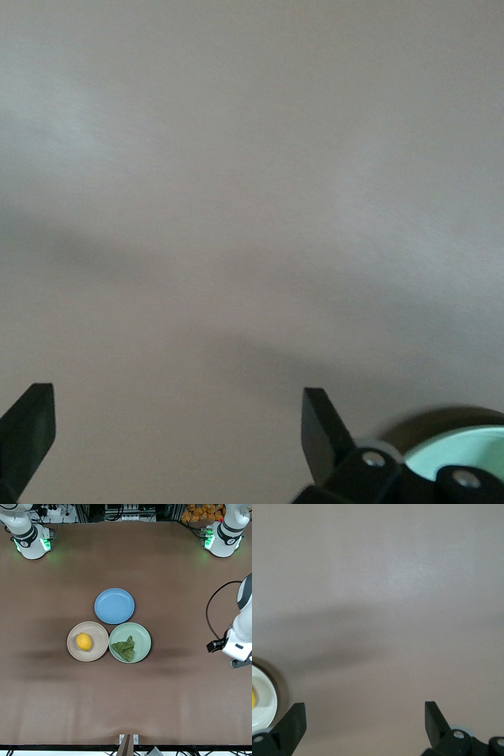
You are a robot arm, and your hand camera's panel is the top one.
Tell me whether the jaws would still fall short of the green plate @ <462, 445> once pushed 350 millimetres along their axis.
no

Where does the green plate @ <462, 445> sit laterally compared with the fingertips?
right by 20.6 centimetres

